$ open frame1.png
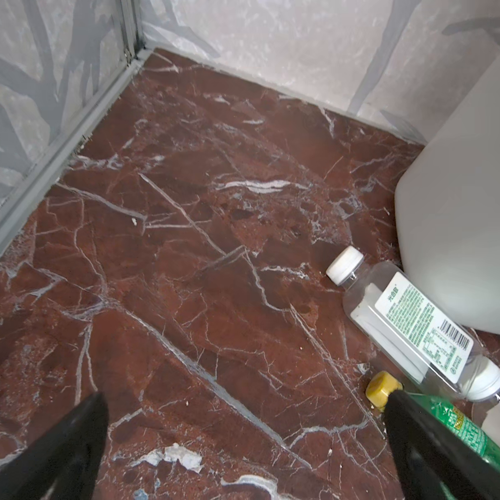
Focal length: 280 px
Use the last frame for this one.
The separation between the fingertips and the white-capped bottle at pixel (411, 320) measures 9.4 in.
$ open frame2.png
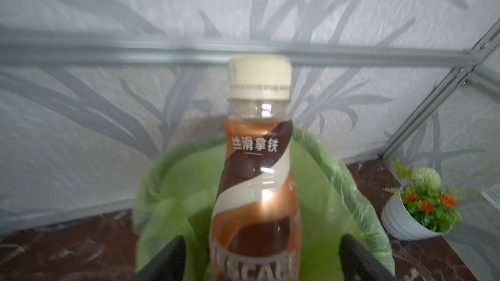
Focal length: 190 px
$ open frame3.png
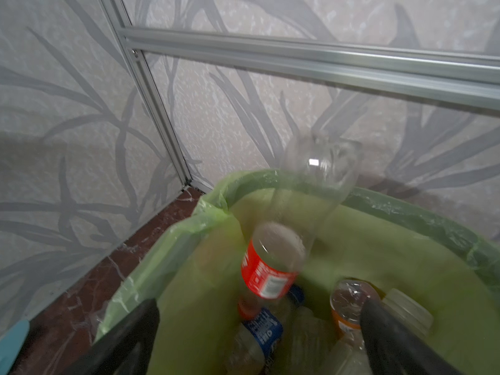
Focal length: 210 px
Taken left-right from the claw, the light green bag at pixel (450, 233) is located 6.3 in to the right.
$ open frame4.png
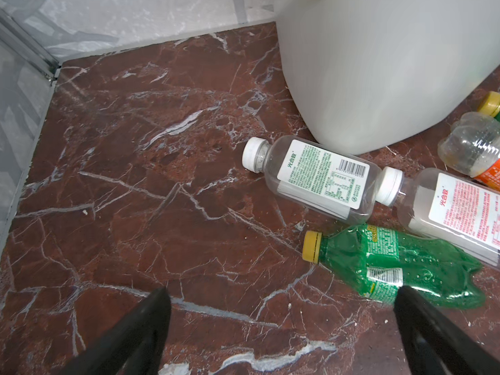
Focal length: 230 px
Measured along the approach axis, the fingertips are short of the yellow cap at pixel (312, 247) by 4.5 in.
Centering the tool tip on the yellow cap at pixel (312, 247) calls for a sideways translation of 1.3 in to the right.
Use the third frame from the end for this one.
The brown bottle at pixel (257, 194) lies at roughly 4.1 in from the camera.
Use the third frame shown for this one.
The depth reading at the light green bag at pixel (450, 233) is 6.7 in.
